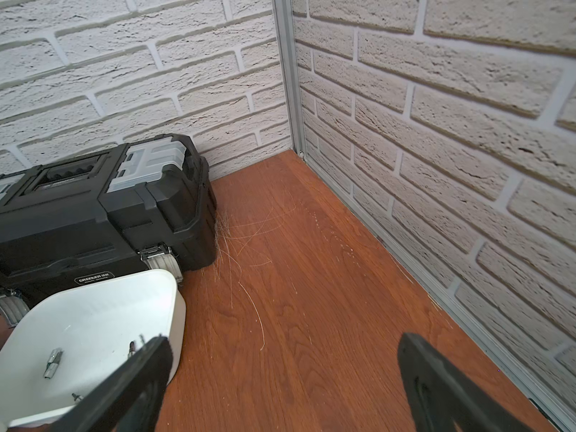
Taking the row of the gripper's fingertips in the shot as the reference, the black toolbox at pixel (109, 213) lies above it.
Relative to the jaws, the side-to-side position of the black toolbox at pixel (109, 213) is 10 inches to the left.
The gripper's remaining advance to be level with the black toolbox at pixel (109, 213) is 9 inches.
